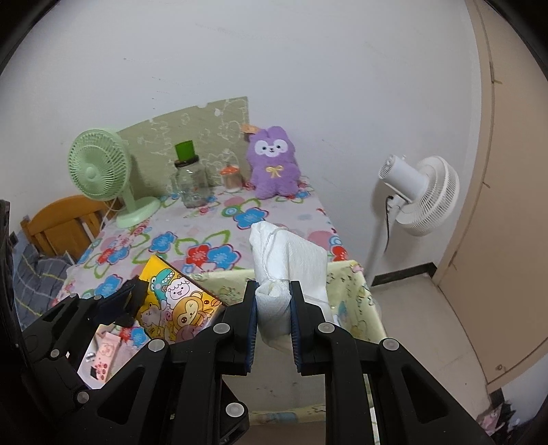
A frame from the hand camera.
**Question:** Starting above the white fan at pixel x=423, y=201, does the gripper need to move right in the image to reach the purple plush bunny?
A: no
B: yes
**Answer:** A

**Question:** If the white fan's image x-coordinate (increasing rightward) were mistakenly reported using the purple plush bunny's, would the value be too large or too small?
A: too large
B: too small
**Answer:** B

**Question:** Left or right: which direction should I push the yellow box at pixel x=175, y=309 to widen its gap from the photo's centre line?
A: left
B: right
**Answer:** A

